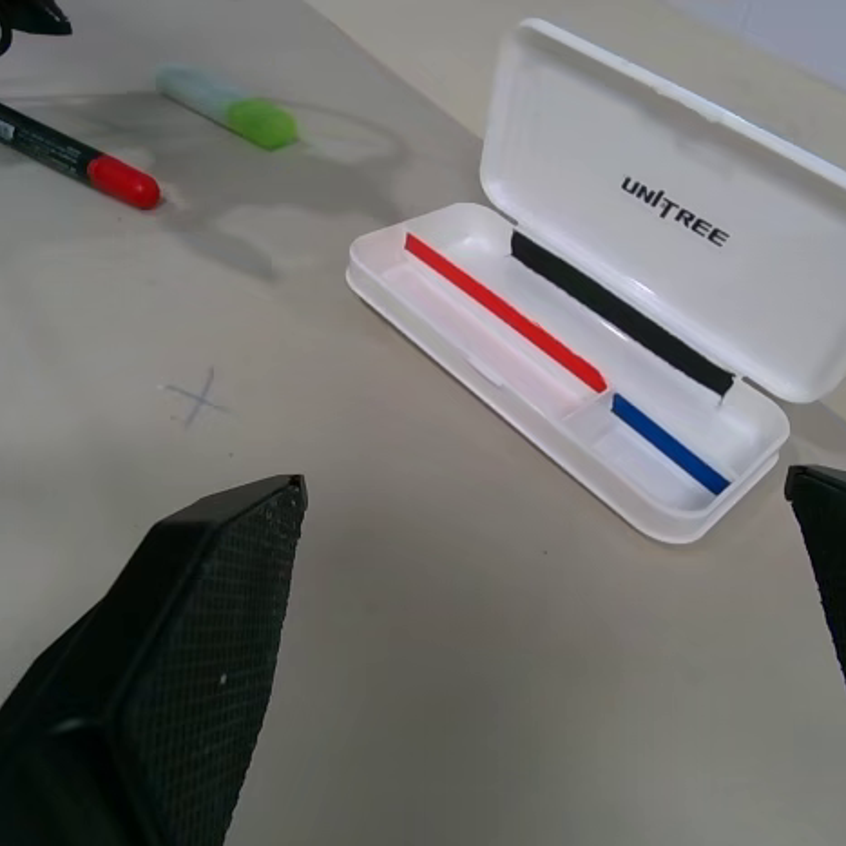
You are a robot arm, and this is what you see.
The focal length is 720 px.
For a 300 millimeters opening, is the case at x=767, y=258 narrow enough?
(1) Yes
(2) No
1
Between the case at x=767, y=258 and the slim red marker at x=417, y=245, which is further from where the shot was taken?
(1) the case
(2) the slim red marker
2
